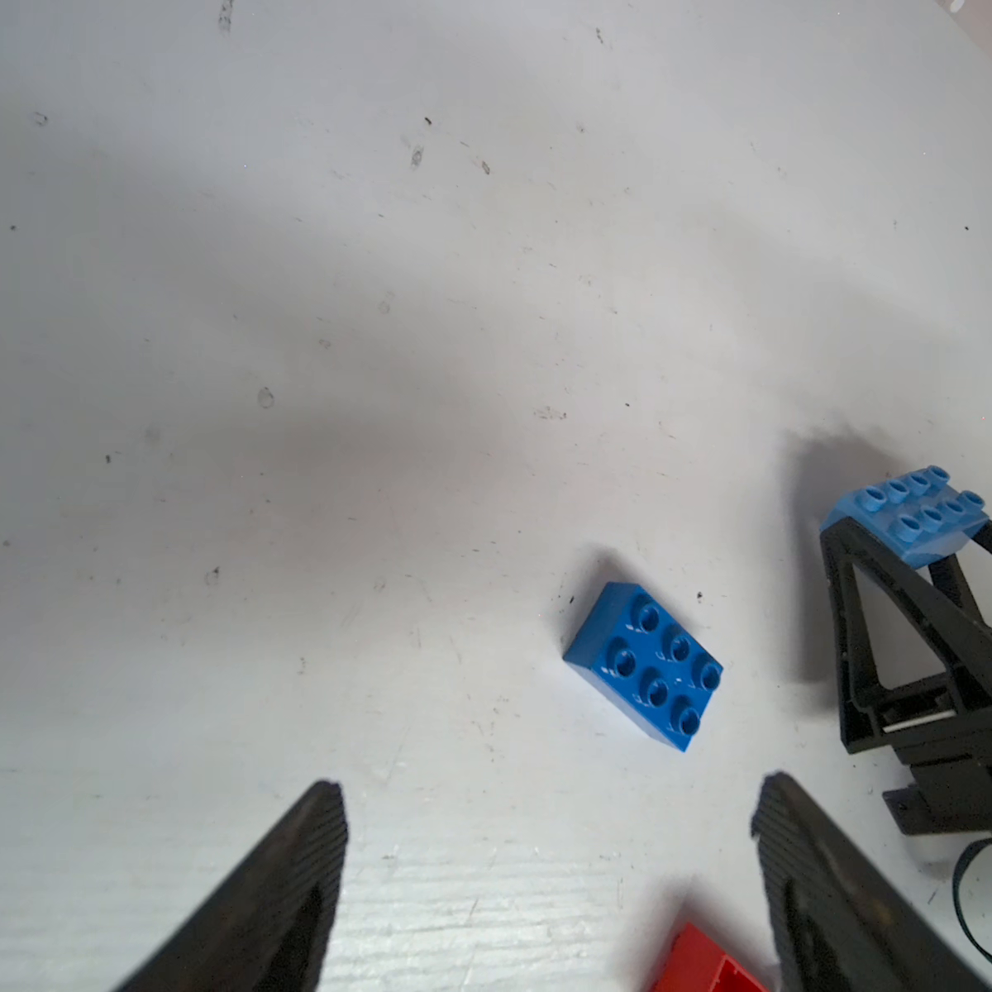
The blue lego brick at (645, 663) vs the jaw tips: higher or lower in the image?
Higher.

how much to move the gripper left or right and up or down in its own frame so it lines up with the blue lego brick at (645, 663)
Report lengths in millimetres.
33 millimetres to the right, 45 millimetres down.

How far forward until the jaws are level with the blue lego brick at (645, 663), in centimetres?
About 7.8 centimetres.

